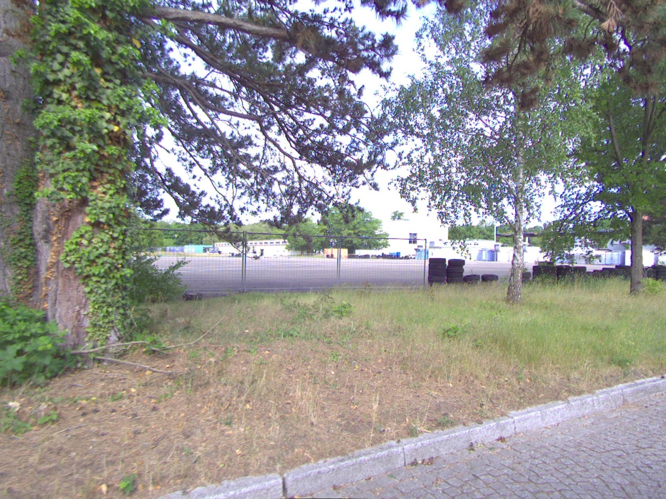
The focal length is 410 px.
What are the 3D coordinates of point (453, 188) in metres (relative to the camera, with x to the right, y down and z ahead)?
(3.35, -1.64, 11.52)

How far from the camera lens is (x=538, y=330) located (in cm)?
601

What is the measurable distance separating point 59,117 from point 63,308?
1.64 m

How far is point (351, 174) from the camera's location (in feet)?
35.1

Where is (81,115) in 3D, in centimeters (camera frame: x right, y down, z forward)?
(-209, -106, 336)

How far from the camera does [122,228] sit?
13.2ft

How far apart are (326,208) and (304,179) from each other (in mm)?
982

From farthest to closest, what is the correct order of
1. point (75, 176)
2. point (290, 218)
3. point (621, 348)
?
point (290, 218) > point (621, 348) > point (75, 176)

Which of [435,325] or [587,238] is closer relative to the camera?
[435,325]

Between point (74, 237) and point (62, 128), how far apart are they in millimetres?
941

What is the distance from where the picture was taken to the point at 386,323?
22.0ft

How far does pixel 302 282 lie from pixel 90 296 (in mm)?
13854

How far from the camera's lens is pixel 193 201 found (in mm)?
10782

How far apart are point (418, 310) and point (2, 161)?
7.00 meters

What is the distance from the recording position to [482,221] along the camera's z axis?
13.4 m

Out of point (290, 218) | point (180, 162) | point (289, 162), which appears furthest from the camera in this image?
point (180, 162)

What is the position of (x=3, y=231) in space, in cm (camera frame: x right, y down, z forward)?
(-424, -22, 519)

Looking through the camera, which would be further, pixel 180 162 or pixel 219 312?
pixel 180 162

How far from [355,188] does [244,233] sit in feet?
14.3

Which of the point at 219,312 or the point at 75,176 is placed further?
the point at 219,312

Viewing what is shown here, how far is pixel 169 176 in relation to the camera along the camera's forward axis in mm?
10687

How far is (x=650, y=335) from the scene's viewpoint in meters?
6.79

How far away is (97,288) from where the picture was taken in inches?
152
